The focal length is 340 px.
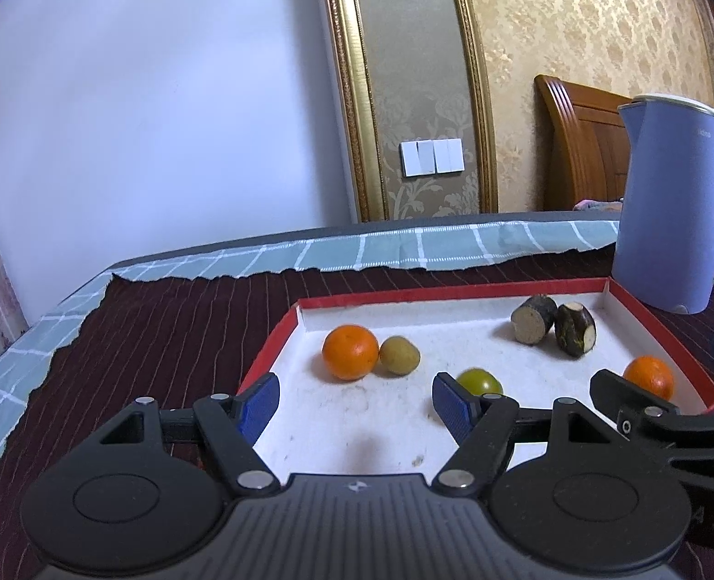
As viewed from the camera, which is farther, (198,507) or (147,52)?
(147,52)

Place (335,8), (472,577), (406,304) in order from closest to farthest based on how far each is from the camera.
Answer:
(472,577) → (406,304) → (335,8)

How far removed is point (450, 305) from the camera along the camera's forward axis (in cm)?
30.1

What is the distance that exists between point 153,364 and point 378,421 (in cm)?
24.2

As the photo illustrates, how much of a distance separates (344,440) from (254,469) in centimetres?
15.3

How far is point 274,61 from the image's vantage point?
2.404 ft

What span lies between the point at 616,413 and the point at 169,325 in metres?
0.43

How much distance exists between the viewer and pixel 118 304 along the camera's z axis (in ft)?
1.47

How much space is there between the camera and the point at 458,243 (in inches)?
19.23

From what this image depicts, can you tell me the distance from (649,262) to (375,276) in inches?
12.92

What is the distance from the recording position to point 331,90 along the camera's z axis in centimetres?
78.0

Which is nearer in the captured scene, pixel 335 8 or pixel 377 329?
pixel 377 329

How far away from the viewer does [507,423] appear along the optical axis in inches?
3.15

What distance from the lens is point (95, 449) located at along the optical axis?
5.7cm

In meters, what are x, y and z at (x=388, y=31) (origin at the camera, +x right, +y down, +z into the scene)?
(0.078, -0.650, 0.680)

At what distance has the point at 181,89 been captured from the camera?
719mm

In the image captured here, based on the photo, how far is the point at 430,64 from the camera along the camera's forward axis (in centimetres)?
73.1

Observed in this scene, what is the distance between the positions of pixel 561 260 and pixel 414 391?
0.29 metres

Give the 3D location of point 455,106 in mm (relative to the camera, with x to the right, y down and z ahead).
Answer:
(258, -484, 785)

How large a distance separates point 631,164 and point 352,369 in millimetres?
372

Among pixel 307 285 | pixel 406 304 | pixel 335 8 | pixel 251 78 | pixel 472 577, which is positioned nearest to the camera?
pixel 472 577

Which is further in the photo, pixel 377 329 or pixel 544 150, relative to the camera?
pixel 544 150

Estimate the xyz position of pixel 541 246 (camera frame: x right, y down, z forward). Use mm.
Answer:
(271, -65, 452)
